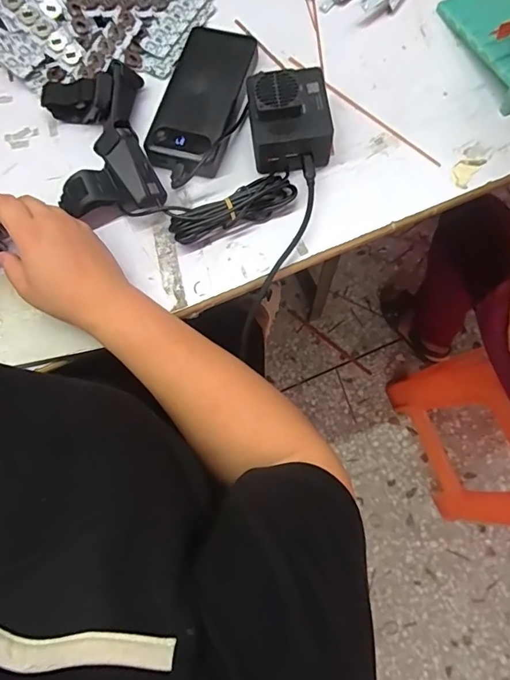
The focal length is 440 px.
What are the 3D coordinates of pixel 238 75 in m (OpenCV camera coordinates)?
(-0.017, -0.263, 0.438)

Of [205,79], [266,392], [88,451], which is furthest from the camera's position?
[205,79]

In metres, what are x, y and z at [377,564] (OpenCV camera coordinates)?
(0.298, 0.548, 1.075)

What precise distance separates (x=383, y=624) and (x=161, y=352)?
3.394ft

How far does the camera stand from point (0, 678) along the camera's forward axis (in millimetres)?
140

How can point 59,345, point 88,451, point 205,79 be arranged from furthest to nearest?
1. point 205,79
2. point 59,345
3. point 88,451

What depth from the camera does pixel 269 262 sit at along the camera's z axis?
412mm

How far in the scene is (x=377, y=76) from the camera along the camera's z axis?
1.518ft

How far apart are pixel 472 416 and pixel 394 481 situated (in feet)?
0.873

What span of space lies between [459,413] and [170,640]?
1140mm

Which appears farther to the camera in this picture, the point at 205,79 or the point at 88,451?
the point at 205,79

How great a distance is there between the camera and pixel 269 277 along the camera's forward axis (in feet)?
1.320

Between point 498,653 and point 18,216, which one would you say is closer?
point 18,216

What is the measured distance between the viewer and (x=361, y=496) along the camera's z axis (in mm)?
1104

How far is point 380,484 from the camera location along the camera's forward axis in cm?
110.4

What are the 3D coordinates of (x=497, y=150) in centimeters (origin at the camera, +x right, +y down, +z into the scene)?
(23.7, -18.5, 43.0)

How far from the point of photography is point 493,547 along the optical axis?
3.513ft

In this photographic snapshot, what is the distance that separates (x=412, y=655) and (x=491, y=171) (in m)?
1.075

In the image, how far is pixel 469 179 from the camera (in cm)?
42.4

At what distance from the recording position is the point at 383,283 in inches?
48.89

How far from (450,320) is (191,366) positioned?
90.4 cm

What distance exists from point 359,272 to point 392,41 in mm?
811

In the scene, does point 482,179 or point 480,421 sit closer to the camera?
point 482,179
